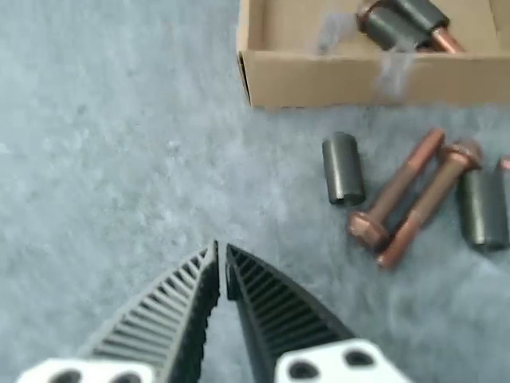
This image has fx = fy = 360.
- the dark sleeve @ [343, 168] → the cardboard box @ [358, 78] length: 5.1 centimetres
- the dark sleeve @ [343, 168] size along longest axis: 3.7 centimetres
- required jaw opening for the dark sleeve @ [343, 168]: 1.8 centimetres
- range to the cardboard box @ [358, 78]: 18.8 centimetres
- range to the dark sleeve @ [343, 168]: 17.4 centimetres
